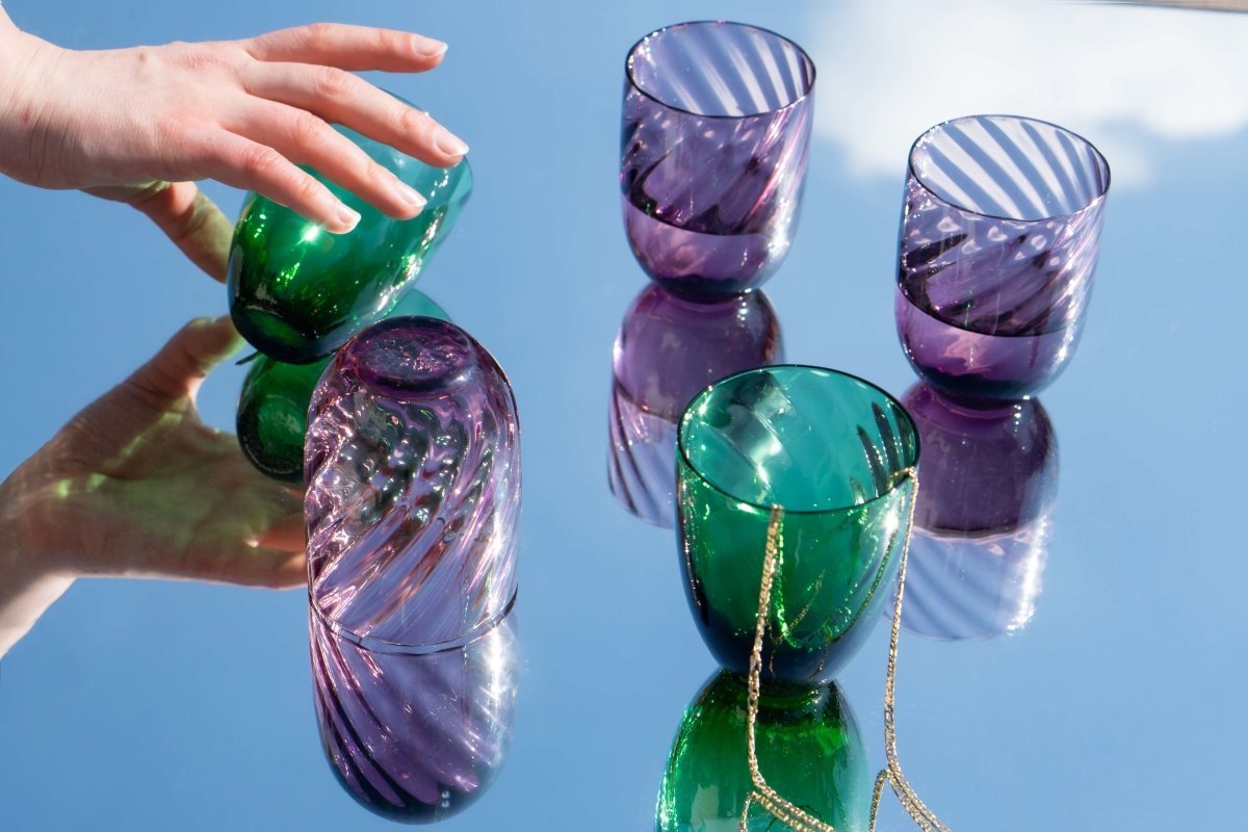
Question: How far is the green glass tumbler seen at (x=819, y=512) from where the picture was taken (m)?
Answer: Around 0.813m.

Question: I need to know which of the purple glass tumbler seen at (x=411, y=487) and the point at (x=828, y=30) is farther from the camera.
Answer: The point at (x=828, y=30) is farther.

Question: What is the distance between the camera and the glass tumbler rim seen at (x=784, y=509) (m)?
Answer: 0.819m, roughly.

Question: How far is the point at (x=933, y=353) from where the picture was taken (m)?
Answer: About 0.997m.

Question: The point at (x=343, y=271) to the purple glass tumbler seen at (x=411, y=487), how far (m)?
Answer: About 0.151m.

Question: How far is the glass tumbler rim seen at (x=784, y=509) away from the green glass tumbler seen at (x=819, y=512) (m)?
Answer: Approximately 0.012m.

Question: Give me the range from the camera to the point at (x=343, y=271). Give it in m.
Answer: 0.986m, roughly.

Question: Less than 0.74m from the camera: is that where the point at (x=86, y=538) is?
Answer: No.

